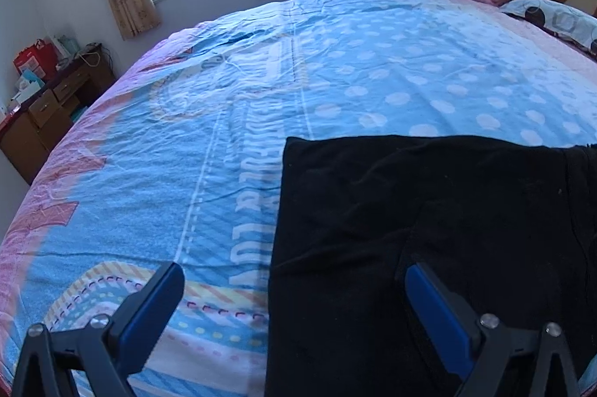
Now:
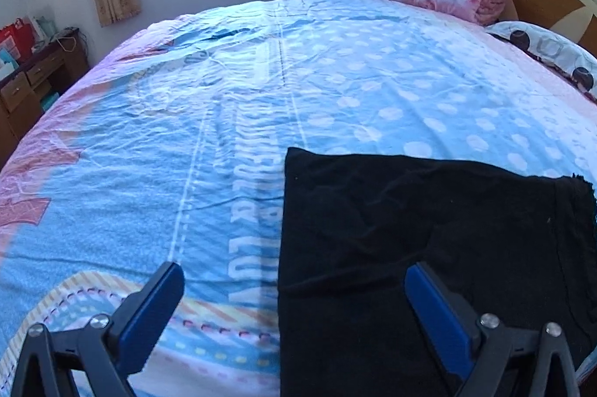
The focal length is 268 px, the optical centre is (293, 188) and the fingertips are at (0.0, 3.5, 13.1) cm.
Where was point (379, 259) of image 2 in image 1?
[362, 237]
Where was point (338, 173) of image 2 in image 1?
[328, 156]
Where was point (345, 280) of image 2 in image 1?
[327, 258]
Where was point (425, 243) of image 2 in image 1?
[414, 220]
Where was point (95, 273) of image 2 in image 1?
[114, 263]
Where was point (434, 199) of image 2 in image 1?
[426, 176]
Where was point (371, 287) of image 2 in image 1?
[353, 265]
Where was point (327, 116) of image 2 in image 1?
[334, 106]
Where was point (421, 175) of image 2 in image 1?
[412, 152]
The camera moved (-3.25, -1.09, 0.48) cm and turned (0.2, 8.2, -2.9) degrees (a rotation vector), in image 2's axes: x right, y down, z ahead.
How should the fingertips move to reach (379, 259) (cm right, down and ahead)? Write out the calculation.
In image 1: (362, 237)
Lens distortion: small
Corrected for the turn = (362, 237) rotated by (-0.2, -8.2, 2.9) degrees = (320, 239)
Disparity in x = 320 - 379 = -59 px
Pixels from centre = 320 - 293 = 27 px
Depth = (focal length * move right - pixels from centre * move ahead) / disparity = (268 * (-3.25) - 27 * 0.48) / (-59) = (-871 - 12.96) / (-59) = -883.96 / (-59) = 15.0 cm
Right of the camera ≈ 5.1 cm
Down from the camera ≈ 4.2 cm
From the fingertips = (right, down, depth) - fingertips = (5.1, 4.2, 15.0) - (0.0, 3.5, 13.1) = (5.1, 0.7, 1.9) cm
Between the fingers? no
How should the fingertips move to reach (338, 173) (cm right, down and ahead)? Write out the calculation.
In image 1: (328, 156)
Lens distortion: small
Corrected for the turn = (328, 156) rotated by (-0.2, -8.2, 2.9) degrees = (291, 158)
Disparity in x = 291 - 338 = -47 px
Pixels from centre = 291 - 293 = -2 px
Depth = (focal length * move right - pixels from centre * move ahead) / disparity = (268 * (-3.25) - (-2) * 0.48) / (-47) = (-871 - (-0.96)) / (-47) = -870.04 / (-47) = 18.5 cm
Right of the camera = (x - centre x) * depth / focal length = (338 - 293) * 18.5 / 268 = 3.1 cm
Down from the camera = (y - centre y) * depth / focal length = (173 - 188) * 18.5 / 268 = -1.0 cm
From the fingertips = (right, down, depth) - fingertips = (3.1, -1.0, 18.5) - (0.0, 3.5, 13.1) = (3.1, -4.5, 5.4) cm
Between the fingers? no
